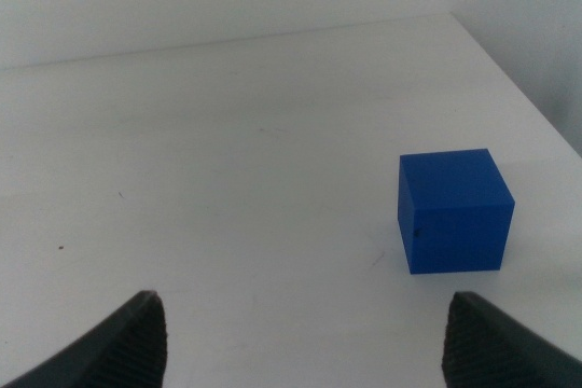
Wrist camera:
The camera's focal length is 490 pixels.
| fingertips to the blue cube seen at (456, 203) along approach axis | 13.8 centimeters. |
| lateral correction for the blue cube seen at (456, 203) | Right 8.5 centimeters. |
